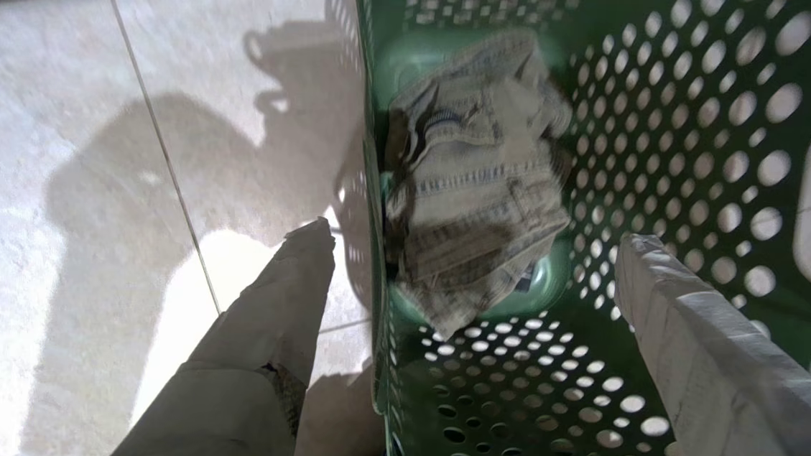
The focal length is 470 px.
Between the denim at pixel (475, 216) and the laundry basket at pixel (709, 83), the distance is 0.23 m.
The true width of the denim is 0.18 m.
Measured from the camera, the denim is 0.48 m away.
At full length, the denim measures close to 0.30 m.
